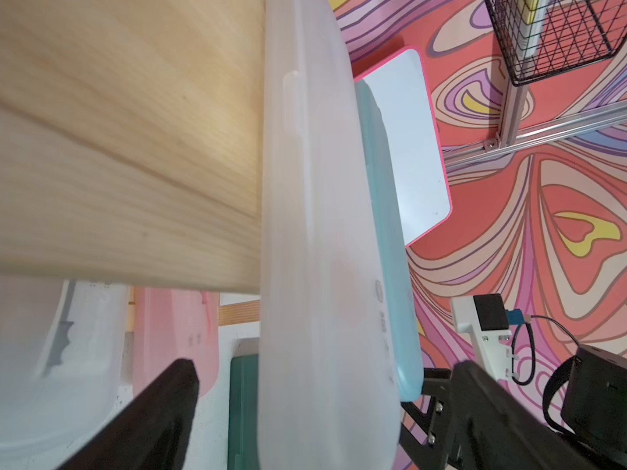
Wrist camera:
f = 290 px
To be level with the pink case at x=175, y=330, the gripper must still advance 116 mm.
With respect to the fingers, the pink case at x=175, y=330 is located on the left.
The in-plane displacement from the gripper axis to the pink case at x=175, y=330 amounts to 129 mm left and 108 mm down.
